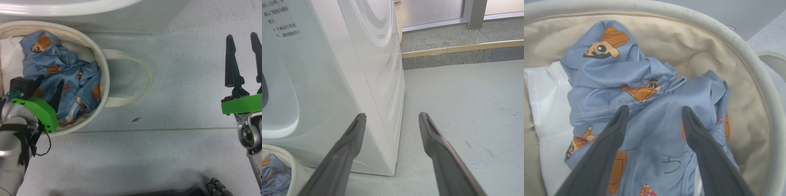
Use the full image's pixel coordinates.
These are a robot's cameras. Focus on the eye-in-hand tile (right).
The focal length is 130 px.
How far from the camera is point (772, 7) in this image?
0.609 ft

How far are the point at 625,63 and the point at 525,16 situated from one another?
100 millimetres

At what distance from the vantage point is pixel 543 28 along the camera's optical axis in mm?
129

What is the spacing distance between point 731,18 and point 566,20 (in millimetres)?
216

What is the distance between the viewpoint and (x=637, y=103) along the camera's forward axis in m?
0.121

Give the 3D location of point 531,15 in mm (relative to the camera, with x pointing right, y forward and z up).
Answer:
(-113, 118, 76)

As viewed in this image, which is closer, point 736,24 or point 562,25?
point 562,25

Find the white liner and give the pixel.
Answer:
(548, 109)

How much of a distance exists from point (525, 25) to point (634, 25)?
0.103m

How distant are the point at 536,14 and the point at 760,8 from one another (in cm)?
27.8

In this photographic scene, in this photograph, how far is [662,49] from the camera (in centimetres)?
15.6

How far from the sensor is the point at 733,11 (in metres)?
0.178

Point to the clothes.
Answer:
[613, 78]

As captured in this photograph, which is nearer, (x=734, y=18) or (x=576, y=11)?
(x=576, y=11)

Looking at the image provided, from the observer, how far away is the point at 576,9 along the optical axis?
0.400ft

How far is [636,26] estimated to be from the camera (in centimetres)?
13.4

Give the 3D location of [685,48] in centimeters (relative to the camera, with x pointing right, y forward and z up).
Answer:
(3.5, 15.0, 5.7)

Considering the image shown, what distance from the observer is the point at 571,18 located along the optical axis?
0.128 meters
